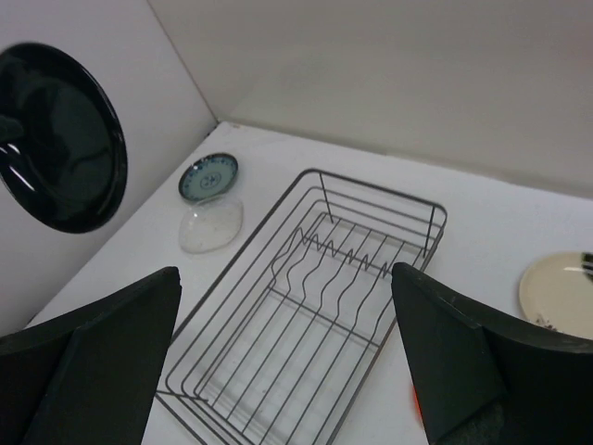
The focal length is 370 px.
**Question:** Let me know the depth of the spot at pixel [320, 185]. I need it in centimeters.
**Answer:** 74.1 cm

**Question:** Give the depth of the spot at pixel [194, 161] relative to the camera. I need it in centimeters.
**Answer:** 91.5 cm

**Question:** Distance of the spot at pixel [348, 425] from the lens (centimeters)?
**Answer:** 46.7 cm

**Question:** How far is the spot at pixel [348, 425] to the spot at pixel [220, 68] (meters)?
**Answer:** 0.755 m

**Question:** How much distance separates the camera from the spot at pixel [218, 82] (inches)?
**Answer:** 34.7 in

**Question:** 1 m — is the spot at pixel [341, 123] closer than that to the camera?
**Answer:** yep

